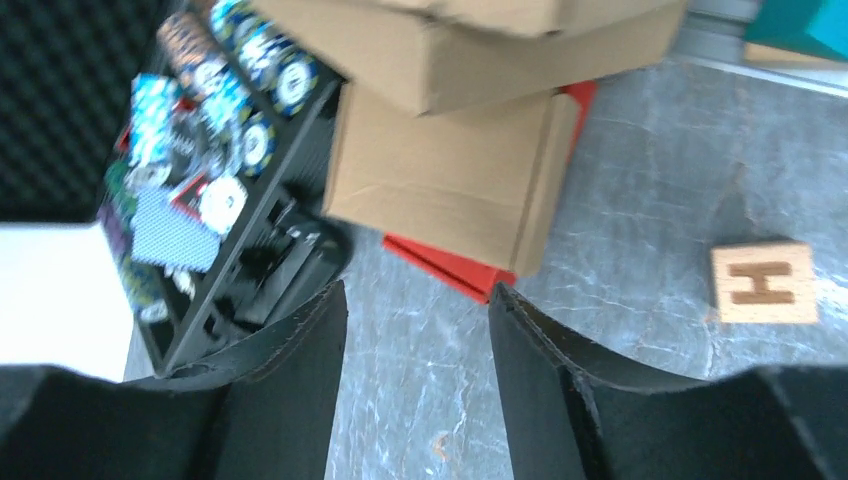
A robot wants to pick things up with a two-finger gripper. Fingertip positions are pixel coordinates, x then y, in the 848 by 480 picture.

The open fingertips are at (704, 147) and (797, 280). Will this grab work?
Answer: No

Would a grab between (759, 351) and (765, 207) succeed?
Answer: Yes

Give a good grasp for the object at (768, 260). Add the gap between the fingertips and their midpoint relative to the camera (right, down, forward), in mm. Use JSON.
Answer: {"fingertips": [[688, 279], [845, 278]], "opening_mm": 52, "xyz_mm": [142, 16, 180]}

